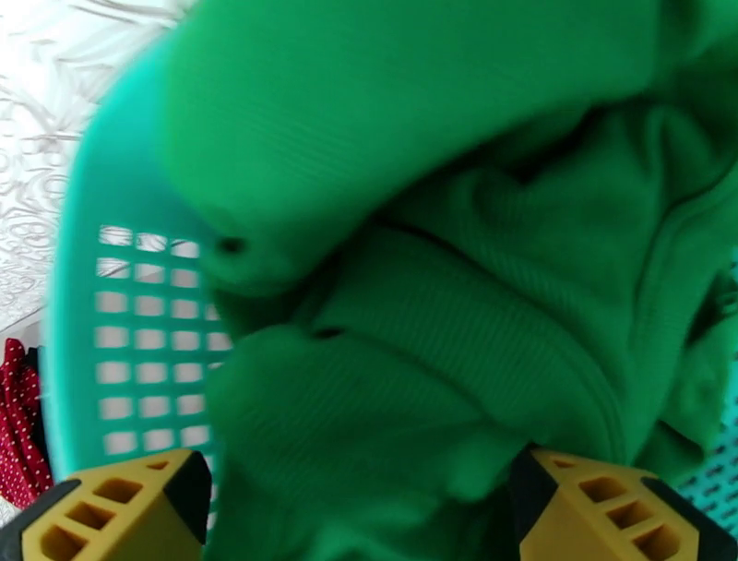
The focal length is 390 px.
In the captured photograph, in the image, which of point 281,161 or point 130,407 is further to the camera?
point 130,407

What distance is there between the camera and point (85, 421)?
8.4cm

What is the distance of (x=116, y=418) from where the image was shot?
9.4 cm

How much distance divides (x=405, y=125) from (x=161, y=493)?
0.087 m

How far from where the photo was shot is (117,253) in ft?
0.347

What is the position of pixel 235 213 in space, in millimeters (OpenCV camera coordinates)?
(-27, -15, 76)

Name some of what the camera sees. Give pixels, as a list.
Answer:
- bright green garment (443,277)
- teal mesh basket (120,341)

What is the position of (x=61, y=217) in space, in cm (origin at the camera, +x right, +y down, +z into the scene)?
(-9.8, -2.2, 9.4)

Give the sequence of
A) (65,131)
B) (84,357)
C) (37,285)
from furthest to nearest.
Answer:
(37,285)
(65,131)
(84,357)

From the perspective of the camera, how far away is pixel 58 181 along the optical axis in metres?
0.143

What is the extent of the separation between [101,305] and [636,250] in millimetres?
147

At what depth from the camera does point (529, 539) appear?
0.073 m

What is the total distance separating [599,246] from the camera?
7.3 cm

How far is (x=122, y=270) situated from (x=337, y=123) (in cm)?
8.9

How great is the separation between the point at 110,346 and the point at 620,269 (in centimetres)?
13.9

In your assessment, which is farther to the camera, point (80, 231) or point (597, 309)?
point (80, 231)

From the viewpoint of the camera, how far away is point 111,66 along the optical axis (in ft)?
0.302

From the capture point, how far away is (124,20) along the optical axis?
0.076 metres
